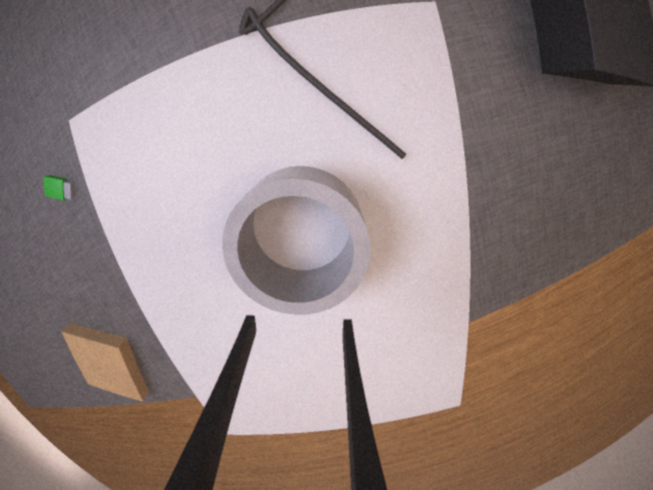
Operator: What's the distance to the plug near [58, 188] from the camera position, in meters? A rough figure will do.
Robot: Close to 0.22 meters.
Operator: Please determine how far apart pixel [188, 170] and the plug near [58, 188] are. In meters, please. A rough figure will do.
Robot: approx 0.15 meters
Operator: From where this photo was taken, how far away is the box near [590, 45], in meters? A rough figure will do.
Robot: Close to 0.12 meters.
